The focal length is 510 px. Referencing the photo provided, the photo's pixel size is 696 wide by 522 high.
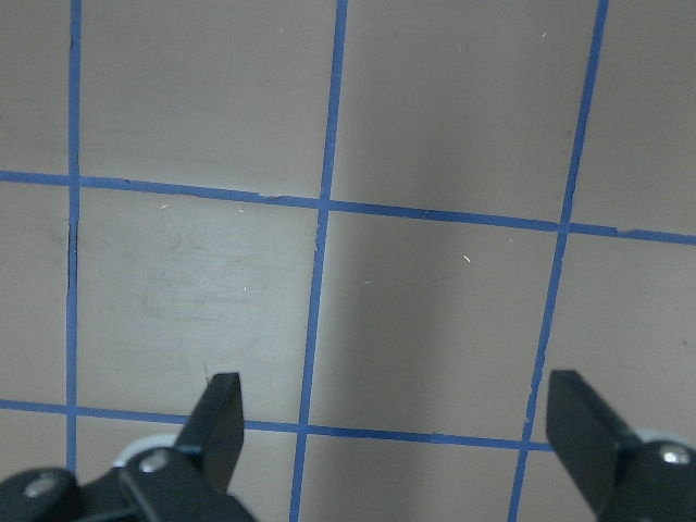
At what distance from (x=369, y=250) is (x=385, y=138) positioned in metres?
0.11

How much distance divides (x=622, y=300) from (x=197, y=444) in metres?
0.52

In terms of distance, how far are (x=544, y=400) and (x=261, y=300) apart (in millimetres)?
316

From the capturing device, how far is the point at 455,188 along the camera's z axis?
0.50m

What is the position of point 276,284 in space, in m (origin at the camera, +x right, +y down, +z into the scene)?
(-0.080, 0.025, 0.510)

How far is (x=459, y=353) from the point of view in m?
0.53

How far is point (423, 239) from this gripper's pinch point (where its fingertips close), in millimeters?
356

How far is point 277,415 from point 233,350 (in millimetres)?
84

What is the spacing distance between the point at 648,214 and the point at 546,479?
302mm

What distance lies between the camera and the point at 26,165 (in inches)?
18.98

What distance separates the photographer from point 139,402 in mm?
527

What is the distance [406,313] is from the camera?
0.52 meters

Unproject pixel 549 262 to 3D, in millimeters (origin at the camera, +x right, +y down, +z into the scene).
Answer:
(195, 3, 514)

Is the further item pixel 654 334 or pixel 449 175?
pixel 654 334

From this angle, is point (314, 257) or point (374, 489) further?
point (374, 489)

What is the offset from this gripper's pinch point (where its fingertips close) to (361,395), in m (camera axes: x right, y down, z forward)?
(-0.006, 0.104, 0.374)

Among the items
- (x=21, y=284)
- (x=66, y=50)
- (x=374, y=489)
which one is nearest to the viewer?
(x=66, y=50)

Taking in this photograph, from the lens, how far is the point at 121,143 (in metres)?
0.48

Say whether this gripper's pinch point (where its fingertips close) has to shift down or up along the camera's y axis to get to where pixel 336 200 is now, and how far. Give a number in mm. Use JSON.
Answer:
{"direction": "up", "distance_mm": 96}

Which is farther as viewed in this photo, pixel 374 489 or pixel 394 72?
pixel 374 489

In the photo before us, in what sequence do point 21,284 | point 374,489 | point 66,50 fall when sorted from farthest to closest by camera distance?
point 374,489 → point 21,284 → point 66,50

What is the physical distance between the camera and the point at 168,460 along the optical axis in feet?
0.33

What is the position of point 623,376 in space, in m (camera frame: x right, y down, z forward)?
(0.283, 0.125, 0.538)

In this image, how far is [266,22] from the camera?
466mm

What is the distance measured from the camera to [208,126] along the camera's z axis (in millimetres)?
481

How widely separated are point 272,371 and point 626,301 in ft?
1.22

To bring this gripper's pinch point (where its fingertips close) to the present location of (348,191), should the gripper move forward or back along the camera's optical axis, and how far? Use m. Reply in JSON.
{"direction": "forward", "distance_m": 0.337}
